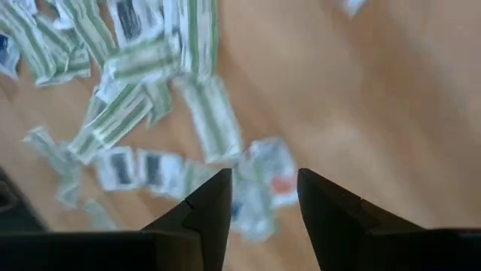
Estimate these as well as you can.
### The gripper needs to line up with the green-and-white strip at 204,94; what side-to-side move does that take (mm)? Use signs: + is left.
47

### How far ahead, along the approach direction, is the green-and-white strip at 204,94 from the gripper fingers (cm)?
12.0

